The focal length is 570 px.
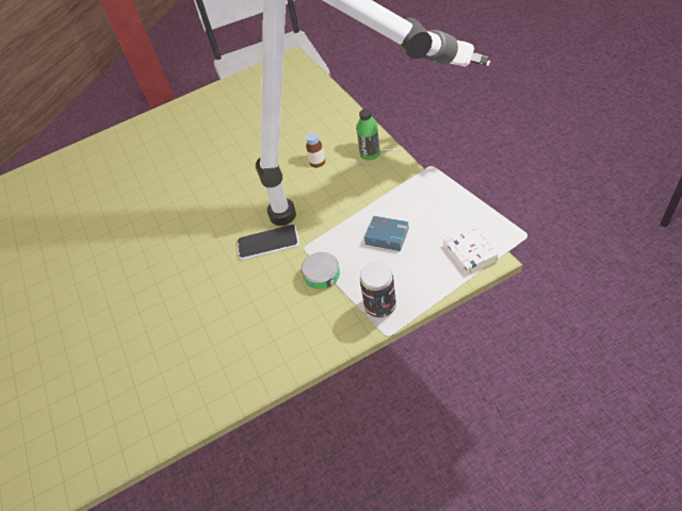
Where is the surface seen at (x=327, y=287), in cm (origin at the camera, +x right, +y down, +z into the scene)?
(-3.0, 7.1, 126.1)

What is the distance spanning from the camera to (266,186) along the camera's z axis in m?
1.297

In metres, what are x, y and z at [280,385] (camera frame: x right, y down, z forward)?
(-0.120, 0.259, 1.135)

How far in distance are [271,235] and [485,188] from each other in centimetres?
138.7

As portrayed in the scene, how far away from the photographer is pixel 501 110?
110.13 inches

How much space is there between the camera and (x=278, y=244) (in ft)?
4.453

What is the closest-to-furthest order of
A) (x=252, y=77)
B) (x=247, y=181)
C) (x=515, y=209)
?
(x=247, y=181) < (x=252, y=77) < (x=515, y=209)

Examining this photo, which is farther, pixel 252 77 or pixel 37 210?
pixel 252 77

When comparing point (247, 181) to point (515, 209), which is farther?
point (515, 209)

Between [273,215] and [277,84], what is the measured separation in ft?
1.156

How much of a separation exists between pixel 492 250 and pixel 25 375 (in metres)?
1.055

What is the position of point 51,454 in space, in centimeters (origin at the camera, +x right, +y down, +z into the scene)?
(-57.2, 39.3, 110.6)

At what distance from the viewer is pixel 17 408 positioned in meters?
1.180

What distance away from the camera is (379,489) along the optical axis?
1.777 m

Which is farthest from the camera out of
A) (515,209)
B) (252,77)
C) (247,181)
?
(515,209)

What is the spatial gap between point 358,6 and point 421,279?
56.2 cm

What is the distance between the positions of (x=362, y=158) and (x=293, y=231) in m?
0.295

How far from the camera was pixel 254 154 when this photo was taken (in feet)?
5.201

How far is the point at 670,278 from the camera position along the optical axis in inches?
82.96

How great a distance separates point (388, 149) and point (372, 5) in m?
0.530

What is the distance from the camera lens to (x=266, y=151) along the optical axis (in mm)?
1240

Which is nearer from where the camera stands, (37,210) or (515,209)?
(37,210)

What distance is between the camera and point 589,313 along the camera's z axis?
6.762 ft
